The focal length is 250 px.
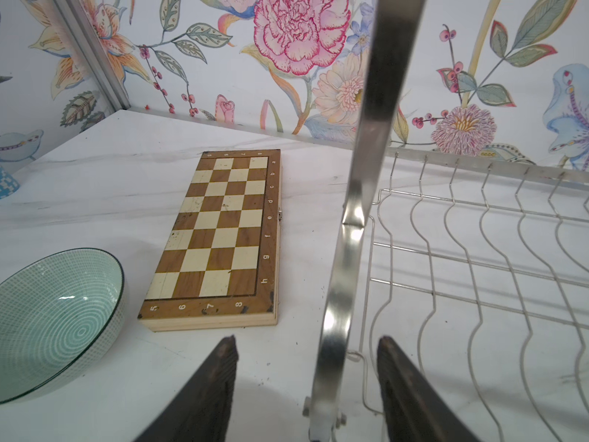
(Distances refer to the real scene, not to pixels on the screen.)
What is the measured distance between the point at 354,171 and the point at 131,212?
35.1cm

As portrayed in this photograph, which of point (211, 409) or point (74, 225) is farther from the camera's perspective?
point (74, 225)

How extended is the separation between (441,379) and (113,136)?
61.1 cm

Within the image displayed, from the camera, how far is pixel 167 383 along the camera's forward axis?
0.729 ft

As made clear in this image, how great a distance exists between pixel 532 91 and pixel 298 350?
0.453 m

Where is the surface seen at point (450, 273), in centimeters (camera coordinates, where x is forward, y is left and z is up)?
(27.0, -17.4, -5.4)

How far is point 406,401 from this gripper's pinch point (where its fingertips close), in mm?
39

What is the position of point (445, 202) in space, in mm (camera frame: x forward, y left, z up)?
(338, -212, 26)

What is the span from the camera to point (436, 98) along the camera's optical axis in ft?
1.236

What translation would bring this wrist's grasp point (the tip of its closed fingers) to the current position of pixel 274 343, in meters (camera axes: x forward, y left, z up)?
(0.140, 0.021, -0.061)

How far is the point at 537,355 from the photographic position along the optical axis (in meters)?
0.217

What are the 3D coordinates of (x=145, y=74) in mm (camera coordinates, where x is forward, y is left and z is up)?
(526, 318, 294)

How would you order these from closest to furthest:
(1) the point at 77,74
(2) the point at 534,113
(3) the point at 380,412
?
(3) the point at 380,412, (2) the point at 534,113, (1) the point at 77,74

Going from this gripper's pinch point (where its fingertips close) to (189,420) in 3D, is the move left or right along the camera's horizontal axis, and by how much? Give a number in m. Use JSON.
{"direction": "left", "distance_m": 0.028}

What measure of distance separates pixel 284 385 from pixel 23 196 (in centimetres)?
46.0

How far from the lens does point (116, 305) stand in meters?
0.205

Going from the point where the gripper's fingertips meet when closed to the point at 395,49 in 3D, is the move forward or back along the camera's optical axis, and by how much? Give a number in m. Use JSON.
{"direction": "back", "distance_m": 0.025}

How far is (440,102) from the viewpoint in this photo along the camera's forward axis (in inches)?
14.92

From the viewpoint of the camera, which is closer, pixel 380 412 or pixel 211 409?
pixel 211 409

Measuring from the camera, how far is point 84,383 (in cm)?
22.7

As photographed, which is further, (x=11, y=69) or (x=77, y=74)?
(x=77, y=74)

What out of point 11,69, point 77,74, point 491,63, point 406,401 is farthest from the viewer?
point 77,74

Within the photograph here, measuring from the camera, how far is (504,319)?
23.8cm

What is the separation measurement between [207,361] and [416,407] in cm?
6.1

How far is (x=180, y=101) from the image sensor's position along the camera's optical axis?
1.788 feet

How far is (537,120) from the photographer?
353mm

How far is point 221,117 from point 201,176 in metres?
0.248
